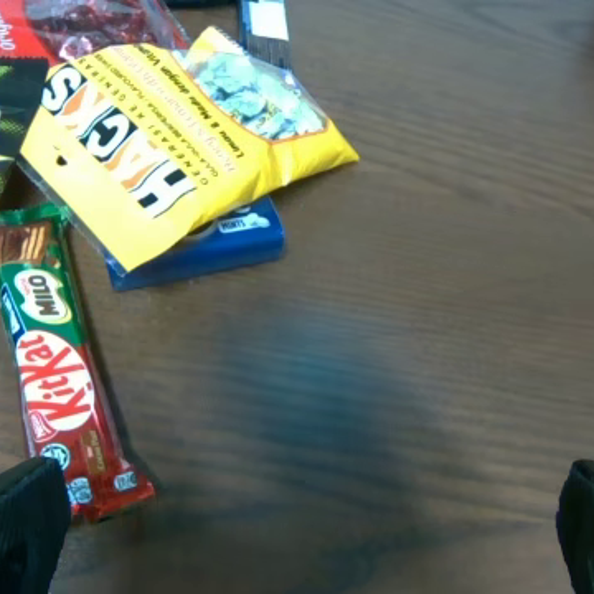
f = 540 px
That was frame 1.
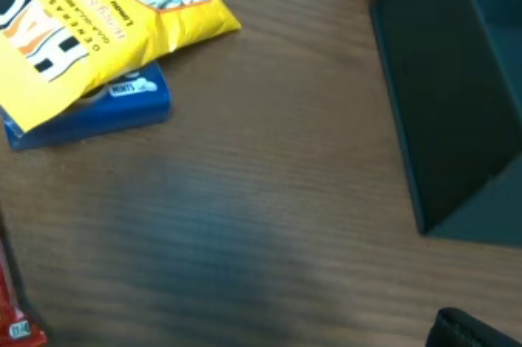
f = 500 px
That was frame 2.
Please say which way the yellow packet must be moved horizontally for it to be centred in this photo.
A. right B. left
A
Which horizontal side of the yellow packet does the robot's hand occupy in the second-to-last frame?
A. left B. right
B
